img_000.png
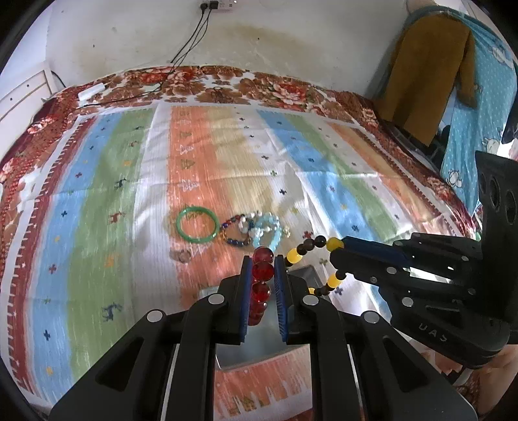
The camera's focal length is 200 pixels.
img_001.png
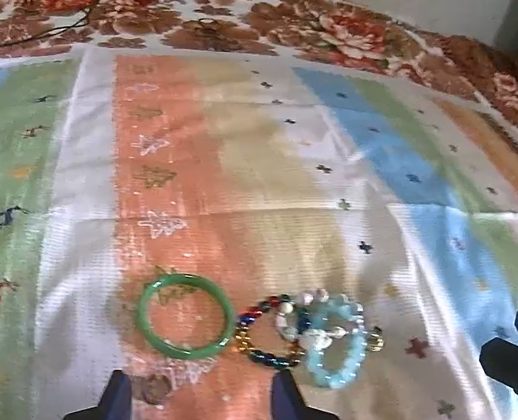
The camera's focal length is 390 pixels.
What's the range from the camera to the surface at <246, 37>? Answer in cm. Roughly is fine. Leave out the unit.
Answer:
77
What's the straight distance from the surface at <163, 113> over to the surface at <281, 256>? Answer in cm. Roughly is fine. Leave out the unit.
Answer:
26
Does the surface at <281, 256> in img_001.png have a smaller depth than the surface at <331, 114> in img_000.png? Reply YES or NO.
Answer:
YES
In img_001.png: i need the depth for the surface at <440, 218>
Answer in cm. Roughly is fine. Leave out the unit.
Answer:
44
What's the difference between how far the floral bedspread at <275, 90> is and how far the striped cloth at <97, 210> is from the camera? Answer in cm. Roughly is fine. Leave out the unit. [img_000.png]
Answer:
58
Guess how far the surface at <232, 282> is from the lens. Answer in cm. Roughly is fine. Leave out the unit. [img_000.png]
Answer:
9
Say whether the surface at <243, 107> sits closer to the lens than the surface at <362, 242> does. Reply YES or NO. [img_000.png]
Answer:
NO
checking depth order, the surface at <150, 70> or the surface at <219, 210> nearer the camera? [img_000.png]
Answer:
surface at <219, 210>
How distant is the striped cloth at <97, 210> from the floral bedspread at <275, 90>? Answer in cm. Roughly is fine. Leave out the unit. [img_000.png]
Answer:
90
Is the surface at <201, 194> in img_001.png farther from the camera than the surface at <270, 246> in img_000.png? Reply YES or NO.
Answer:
YES
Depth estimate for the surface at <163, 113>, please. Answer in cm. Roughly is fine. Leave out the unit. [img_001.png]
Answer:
48
